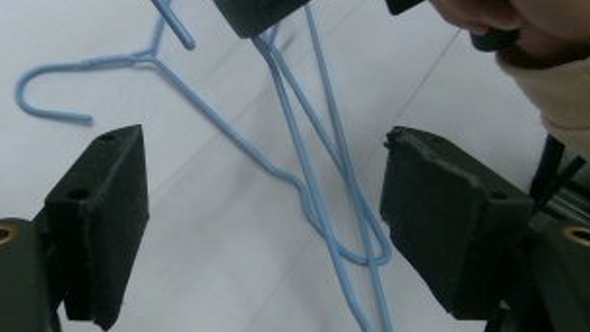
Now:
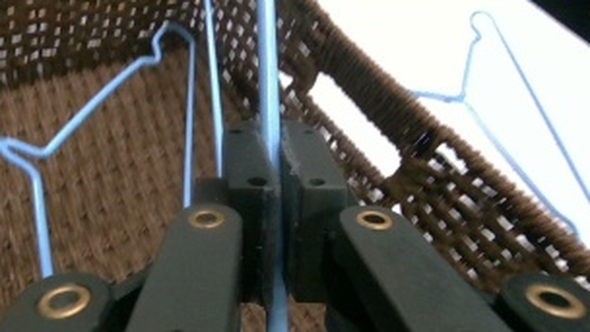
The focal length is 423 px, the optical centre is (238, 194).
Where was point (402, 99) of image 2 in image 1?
out of view
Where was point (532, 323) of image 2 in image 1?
on the gripper
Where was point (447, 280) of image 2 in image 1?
on the gripper
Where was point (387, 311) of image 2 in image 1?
on the gripper
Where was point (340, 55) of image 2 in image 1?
out of view
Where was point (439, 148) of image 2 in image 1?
out of view
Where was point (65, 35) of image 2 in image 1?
out of view
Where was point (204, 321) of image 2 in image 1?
on the gripper
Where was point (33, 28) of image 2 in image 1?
out of view
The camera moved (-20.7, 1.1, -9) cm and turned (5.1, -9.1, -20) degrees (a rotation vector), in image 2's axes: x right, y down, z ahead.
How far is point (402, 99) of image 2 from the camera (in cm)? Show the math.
Same point in image 1: out of view, so can't triangulate
Depth ~ 21.9 cm
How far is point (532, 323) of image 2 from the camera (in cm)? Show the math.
Same point in image 1: it moves with the camera, so can't triangulate
Depth ~ 5.8 cm
